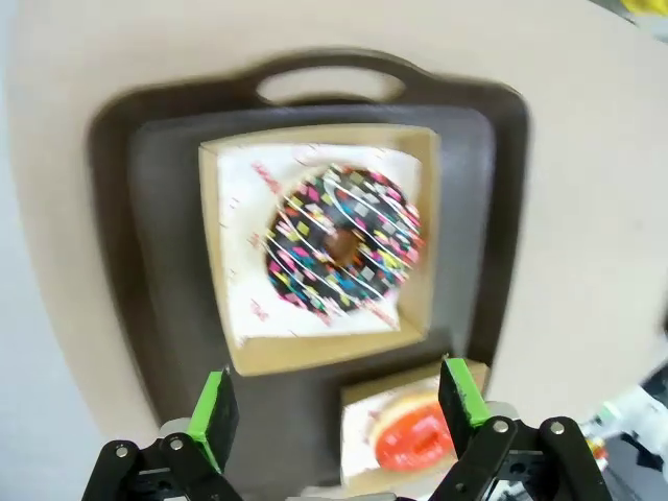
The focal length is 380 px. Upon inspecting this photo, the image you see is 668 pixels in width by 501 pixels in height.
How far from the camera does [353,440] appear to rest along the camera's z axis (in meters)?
0.29

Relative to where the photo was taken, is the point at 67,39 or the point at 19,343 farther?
the point at 19,343

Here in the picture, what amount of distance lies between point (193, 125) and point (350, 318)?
161mm

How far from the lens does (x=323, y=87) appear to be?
0.22m

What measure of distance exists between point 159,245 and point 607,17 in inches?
17.78

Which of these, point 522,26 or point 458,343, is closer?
point 522,26

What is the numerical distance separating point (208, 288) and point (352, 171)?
0.12 metres

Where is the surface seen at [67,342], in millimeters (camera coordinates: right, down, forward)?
(-198, 65, 227)

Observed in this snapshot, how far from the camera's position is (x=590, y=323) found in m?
0.39

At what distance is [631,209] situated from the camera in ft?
1.12

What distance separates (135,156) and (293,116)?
0.10 meters

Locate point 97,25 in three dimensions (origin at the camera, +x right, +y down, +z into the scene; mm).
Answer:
(-143, -140, 166)

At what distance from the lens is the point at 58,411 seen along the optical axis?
9.54 inches

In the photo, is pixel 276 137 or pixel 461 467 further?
pixel 276 137

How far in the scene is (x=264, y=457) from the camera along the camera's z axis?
0.31 meters

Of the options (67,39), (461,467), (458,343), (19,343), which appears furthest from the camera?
(458,343)

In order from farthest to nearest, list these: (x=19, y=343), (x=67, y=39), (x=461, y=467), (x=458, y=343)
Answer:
(x=458, y=343) > (x=19, y=343) > (x=67, y=39) > (x=461, y=467)

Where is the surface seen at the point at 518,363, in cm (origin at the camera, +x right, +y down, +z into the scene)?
(20.2, 11.8, 36.8)

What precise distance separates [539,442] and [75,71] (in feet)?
0.93

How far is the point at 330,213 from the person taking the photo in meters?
0.21

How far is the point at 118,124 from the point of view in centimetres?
18.0

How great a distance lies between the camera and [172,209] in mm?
217

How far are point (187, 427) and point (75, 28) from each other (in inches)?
9.09
